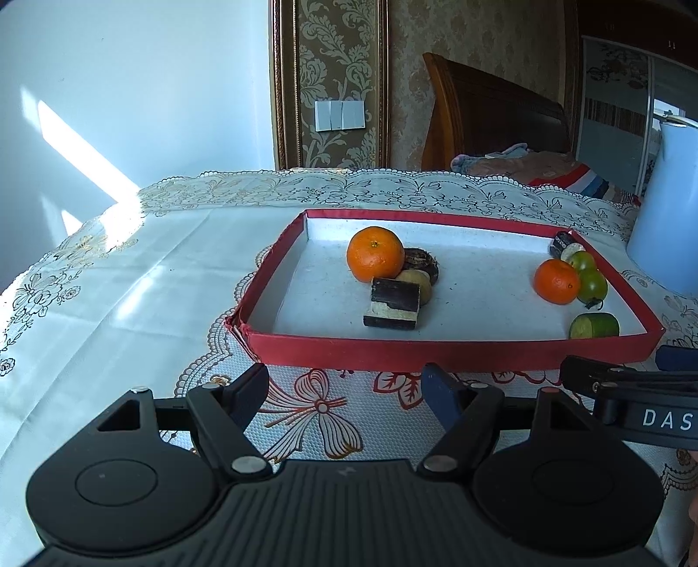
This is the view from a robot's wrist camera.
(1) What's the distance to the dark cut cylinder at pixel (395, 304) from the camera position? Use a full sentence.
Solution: Seen from the camera, the dark cut cylinder at pixel (395, 304) lies at a depth of 0.212 metres.
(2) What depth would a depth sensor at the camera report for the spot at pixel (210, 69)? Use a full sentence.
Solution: The depth of the spot at pixel (210, 69) is 0.633 metres.
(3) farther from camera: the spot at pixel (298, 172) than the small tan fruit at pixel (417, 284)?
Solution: yes
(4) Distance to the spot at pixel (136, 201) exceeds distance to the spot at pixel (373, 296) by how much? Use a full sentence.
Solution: Along the depth axis, the spot at pixel (136, 201) lies beyond the spot at pixel (373, 296) by 0.318 metres.
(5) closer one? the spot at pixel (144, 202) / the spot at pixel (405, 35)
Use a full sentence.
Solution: Of the spot at pixel (144, 202) and the spot at pixel (405, 35), nearest the camera position is the spot at pixel (144, 202).
